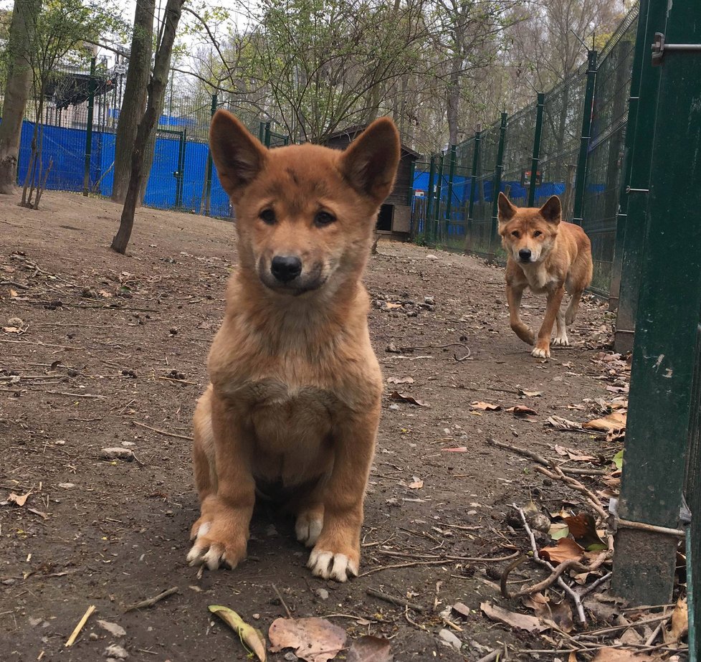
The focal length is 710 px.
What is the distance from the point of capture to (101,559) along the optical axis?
8.61 feet

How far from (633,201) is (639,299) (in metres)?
4.86

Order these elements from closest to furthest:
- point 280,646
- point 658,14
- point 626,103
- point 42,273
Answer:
point 280,646, point 658,14, point 42,273, point 626,103

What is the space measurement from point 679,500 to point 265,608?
1.45 m

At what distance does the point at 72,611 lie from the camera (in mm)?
2262

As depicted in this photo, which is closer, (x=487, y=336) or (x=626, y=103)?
(x=487, y=336)

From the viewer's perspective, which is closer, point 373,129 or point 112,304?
point 373,129

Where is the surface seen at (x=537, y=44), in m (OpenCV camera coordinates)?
(11.03, -16.90, 42.09)

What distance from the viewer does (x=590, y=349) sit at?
320 inches

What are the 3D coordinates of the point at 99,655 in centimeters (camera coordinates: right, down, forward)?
(-73, 94, 207)

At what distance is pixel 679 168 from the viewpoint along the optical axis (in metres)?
2.31

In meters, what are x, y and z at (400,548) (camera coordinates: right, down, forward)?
(0.21, 0.90, 2.97)

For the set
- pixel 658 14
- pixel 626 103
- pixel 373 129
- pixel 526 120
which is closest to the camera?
pixel 373 129

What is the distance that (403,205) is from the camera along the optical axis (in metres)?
28.0

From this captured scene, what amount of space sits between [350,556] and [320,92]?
11.6m

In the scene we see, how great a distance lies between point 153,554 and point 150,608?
16.0 inches

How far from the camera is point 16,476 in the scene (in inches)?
128

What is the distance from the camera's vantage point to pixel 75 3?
13742 mm

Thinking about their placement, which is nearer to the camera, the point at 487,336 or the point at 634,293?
the point at 634,293

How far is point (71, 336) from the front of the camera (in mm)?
6082

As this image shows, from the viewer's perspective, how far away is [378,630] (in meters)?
2.35

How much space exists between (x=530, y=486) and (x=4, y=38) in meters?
17.1

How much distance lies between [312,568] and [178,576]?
49 cm
